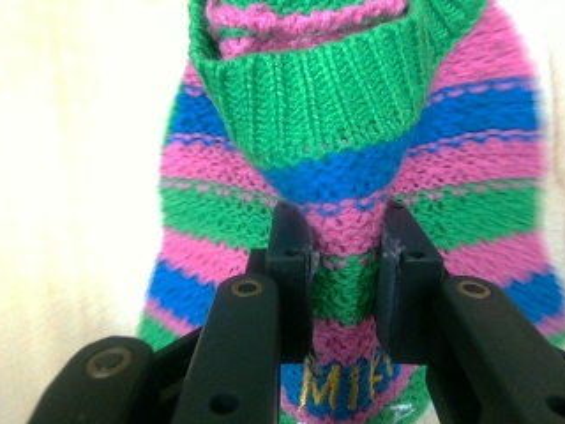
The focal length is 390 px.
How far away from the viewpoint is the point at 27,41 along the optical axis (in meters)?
0.140

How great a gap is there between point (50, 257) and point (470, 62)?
15.9 centimetres

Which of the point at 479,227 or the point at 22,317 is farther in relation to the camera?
the point at 22,317

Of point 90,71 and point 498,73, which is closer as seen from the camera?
point 498,73

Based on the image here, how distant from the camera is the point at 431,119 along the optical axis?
0.109 meters

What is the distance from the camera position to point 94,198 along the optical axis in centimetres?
14.5

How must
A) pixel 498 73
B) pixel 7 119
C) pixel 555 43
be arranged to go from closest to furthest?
pixel 498 73 < pixel 555 43 < pixel 7 119

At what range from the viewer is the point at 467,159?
108 mm

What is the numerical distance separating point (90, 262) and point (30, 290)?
2.7cm

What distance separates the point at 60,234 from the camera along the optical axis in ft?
0.485

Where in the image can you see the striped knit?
[350,133]

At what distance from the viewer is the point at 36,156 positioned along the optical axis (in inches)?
5.71

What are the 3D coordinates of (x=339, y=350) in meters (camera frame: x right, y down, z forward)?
(0.014, 0.034, 0.094)

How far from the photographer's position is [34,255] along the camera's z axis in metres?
0.150

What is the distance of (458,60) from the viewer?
0.342 ft

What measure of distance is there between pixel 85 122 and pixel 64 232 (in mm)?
42

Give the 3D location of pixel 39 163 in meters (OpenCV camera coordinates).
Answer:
(-0.090, -0.018, 0.145)
